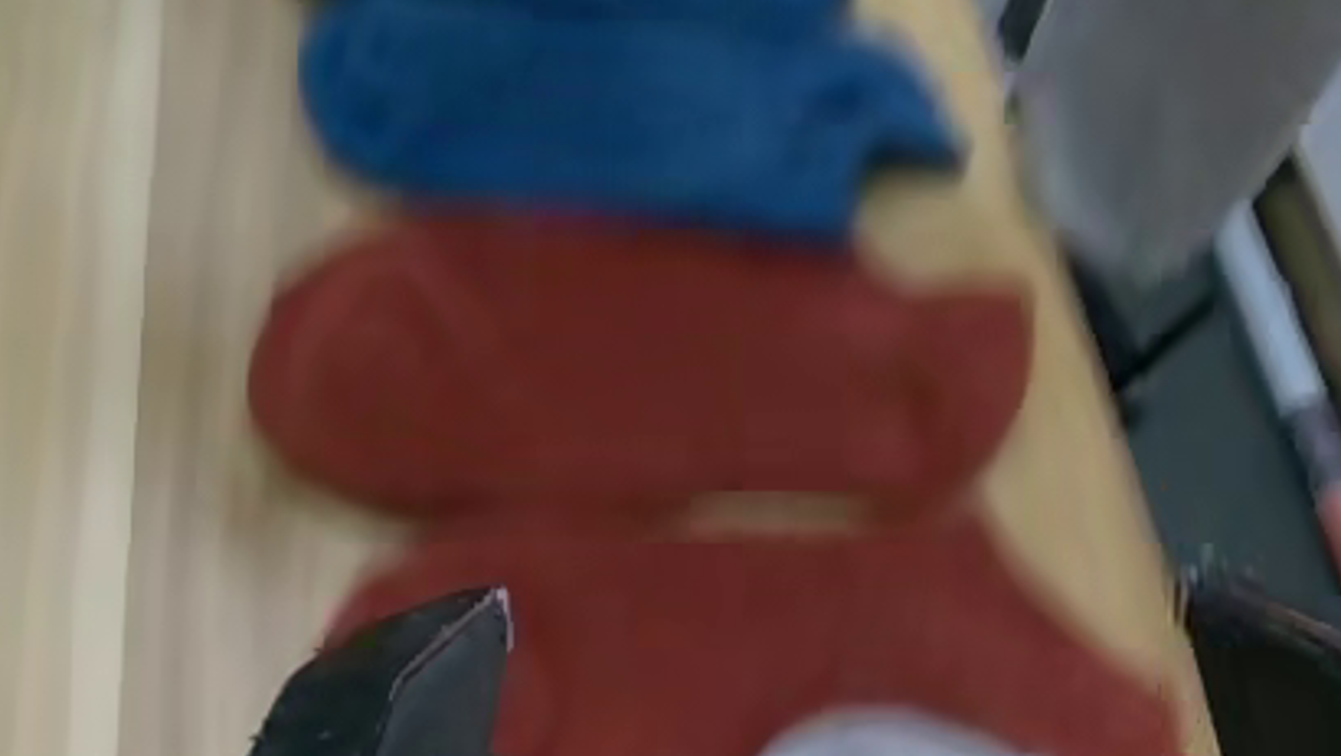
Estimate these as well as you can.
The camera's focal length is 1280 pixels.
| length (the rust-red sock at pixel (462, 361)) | 18.3 cm. |
